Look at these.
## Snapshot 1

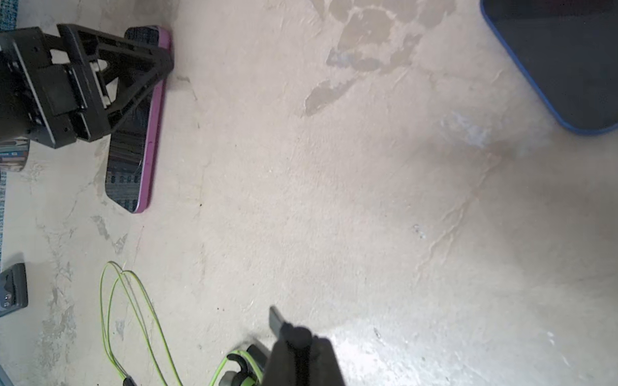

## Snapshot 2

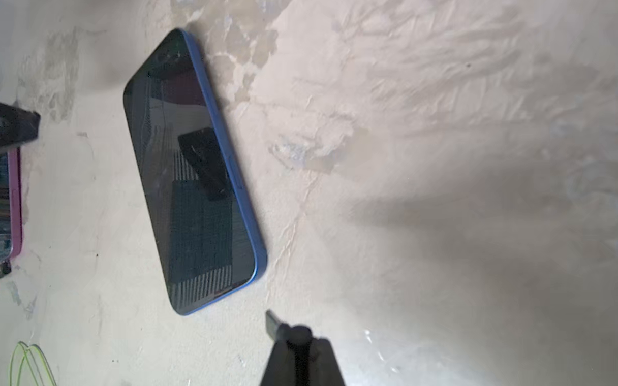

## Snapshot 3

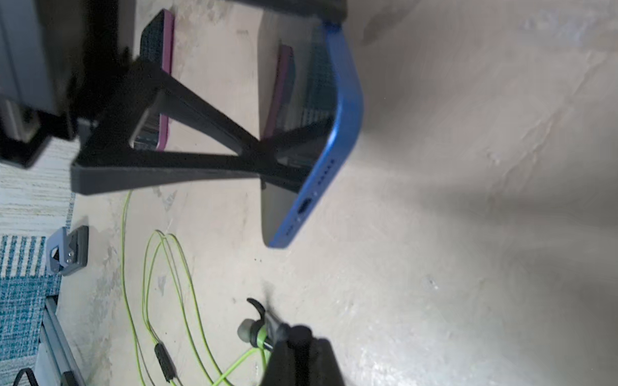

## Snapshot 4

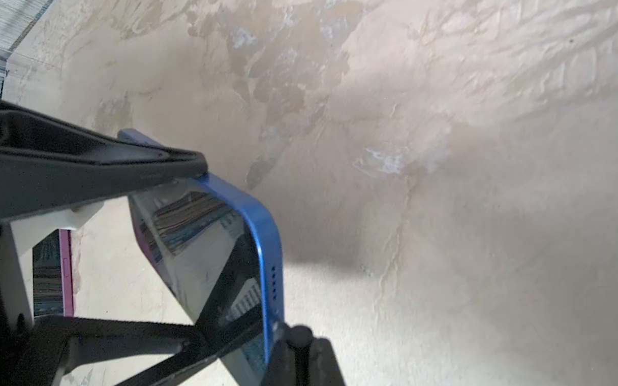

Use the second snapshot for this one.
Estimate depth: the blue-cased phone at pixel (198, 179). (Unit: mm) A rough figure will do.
193mm
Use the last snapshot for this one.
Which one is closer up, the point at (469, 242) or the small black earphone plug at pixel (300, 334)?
the small black earphone plug at pixel (300, 334)
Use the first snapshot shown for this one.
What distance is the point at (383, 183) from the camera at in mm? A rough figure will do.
174mm
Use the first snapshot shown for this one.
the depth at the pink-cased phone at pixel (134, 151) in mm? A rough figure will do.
287mm
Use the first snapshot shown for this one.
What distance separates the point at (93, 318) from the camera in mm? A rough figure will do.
354mm
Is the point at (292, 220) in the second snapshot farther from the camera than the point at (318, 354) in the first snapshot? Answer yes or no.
yes
